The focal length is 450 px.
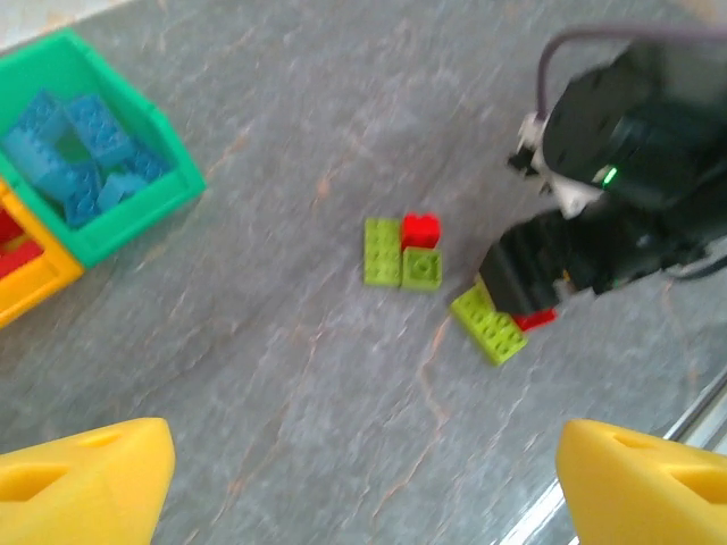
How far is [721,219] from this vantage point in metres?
0.230

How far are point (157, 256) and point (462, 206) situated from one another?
0.952 ft

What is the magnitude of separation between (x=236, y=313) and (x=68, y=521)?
1.065 feet

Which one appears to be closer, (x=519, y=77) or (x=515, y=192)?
(x=515, y=192)

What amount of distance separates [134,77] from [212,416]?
36.9 centimetres

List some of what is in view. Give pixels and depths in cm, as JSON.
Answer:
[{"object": "lime lego", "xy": [383, 250], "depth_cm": 40.5}, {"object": "green bin", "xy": [169, 170], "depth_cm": 40.7}]

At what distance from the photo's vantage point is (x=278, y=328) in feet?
1.242

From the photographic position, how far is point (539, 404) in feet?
1.211

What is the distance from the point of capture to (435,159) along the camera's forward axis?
1.511ft

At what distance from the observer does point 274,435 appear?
13.58 inches

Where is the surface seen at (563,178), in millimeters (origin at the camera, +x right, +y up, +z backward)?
(105, 48, -227)

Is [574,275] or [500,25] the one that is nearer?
[574,275]

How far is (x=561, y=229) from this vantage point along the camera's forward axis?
0.307m

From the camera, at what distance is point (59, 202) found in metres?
0.377

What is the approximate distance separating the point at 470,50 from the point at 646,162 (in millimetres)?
386

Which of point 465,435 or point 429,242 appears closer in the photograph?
point 465,435

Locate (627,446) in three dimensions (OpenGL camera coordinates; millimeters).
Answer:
(47, -30, -77)

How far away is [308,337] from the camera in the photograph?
1.238 ft
